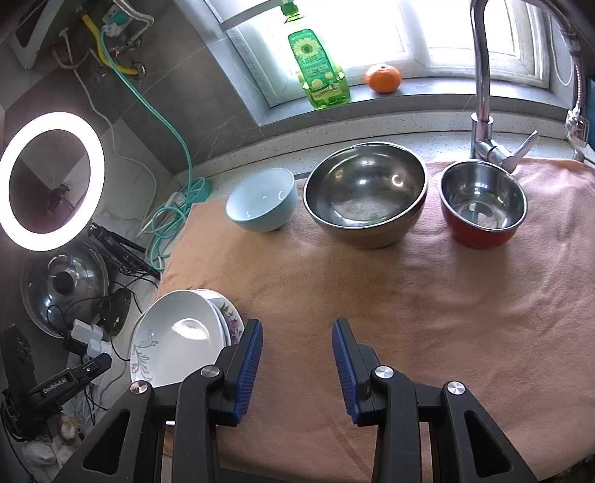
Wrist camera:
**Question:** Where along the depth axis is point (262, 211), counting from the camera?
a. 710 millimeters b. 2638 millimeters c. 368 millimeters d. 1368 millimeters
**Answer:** c.

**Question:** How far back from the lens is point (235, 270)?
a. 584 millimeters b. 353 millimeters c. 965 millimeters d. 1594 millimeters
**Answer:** b.

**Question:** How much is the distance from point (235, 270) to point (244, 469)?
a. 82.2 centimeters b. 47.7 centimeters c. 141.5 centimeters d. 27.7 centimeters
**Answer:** d.

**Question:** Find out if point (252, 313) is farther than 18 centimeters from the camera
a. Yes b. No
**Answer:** a.

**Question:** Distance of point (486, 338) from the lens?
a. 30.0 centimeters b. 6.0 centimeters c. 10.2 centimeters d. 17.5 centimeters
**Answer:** d.

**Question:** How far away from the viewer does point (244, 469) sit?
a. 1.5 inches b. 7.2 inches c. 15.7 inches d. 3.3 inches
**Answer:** b.

